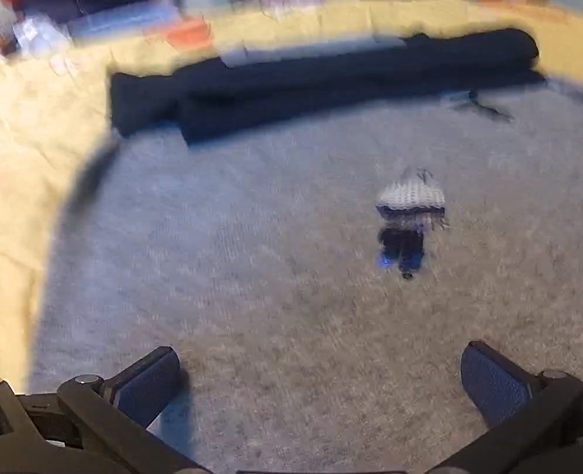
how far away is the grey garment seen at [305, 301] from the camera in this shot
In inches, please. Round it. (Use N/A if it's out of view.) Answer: 7 inches
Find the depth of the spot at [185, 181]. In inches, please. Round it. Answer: 10 inches
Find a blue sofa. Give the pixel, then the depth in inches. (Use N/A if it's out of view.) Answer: N/A
